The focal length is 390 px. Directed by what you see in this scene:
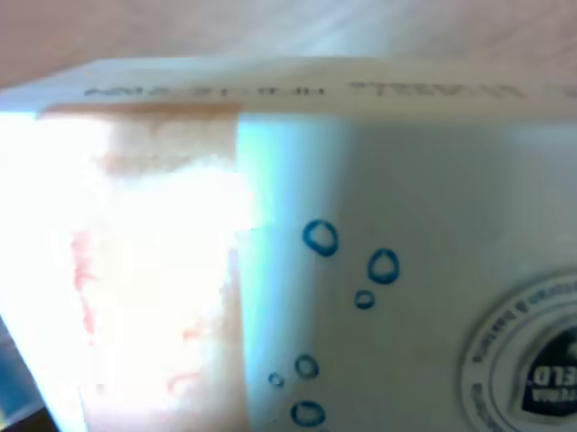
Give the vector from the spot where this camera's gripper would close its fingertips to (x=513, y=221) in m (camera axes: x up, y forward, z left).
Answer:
(0.034, -0.052, -0.020)

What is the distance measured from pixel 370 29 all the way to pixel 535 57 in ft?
0.234

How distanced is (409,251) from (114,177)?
0.120 feet

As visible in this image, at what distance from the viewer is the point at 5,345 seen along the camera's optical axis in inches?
10.62

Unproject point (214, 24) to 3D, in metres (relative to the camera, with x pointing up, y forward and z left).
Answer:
(0.090, 0.183, 0.034)

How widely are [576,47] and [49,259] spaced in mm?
199

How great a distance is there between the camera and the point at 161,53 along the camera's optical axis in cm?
19.2

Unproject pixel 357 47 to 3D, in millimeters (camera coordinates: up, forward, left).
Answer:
(76, 173, -31)

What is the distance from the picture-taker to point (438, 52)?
0.167 meters

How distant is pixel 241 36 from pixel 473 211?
16.8 cm

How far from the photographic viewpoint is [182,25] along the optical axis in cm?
18.6

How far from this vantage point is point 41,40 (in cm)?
20.3

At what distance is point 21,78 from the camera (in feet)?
0.694

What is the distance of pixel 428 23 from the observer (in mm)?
165

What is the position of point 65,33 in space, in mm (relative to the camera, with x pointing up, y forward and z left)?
(91, 199, 111)

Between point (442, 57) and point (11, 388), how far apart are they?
12.68 inches

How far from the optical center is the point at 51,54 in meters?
0.204

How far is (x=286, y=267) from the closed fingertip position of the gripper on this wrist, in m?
0.055

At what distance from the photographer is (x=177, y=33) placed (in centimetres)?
18.8
